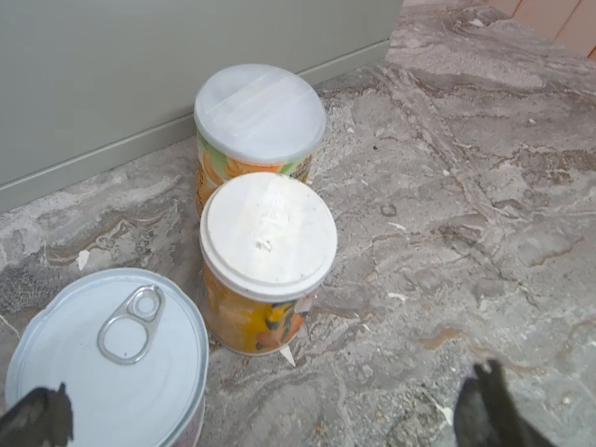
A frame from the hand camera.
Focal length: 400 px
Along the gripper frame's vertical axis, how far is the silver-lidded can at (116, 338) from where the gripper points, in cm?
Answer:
Down by 4.3 centimeters
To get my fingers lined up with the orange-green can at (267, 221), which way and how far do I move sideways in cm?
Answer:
Right by 0.9 centimeters
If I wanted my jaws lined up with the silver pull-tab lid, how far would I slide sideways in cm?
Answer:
Left by 4.8 centimeters
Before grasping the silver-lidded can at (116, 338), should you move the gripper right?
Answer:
Nope
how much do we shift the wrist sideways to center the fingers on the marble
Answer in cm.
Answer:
Right by 24.8 centimeters
